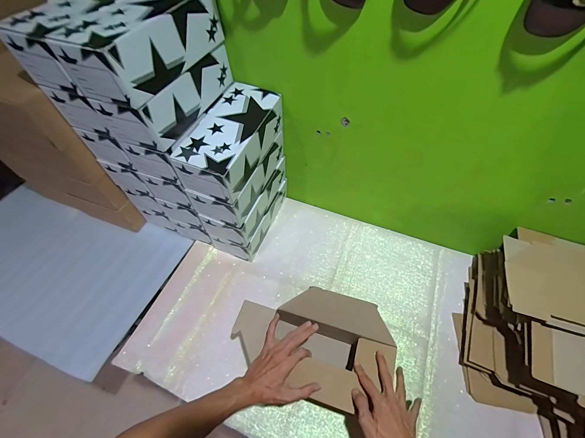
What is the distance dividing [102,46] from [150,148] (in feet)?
0.617

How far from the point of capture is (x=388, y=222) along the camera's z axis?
0.847 m

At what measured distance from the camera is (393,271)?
2.620 feet

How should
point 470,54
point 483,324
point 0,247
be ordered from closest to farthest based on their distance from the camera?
point 470,54 → point 483,324 → point 0,247

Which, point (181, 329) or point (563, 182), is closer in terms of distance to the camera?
point (563, 182)

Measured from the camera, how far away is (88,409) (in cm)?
132.1

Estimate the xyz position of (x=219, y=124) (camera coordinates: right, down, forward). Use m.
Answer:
(-0.154, -0.198, 0.589)

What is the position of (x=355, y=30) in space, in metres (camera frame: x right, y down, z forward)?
(0.109, -0.329, 0.490)

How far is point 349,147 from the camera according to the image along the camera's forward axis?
70.8cm

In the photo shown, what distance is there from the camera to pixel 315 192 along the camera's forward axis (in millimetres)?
883

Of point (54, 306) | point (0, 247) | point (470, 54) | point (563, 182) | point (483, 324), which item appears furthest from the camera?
point (0, 247)

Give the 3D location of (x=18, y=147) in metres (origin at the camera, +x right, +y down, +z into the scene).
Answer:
(-0.723, -0.188, 0.741)

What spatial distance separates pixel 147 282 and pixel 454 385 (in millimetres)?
820

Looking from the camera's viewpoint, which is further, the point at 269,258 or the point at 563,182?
the point at 269,258

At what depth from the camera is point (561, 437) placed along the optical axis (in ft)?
1.808

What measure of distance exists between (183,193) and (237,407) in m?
0.444

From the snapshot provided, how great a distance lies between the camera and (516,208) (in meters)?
0.640

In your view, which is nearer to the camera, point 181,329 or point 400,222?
point 181,329

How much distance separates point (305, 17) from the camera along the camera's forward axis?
1.643ft

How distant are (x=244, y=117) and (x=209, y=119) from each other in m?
0.076

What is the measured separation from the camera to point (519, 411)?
603 millimetres

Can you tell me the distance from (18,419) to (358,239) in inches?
68.75

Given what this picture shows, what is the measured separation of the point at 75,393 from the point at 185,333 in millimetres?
1104
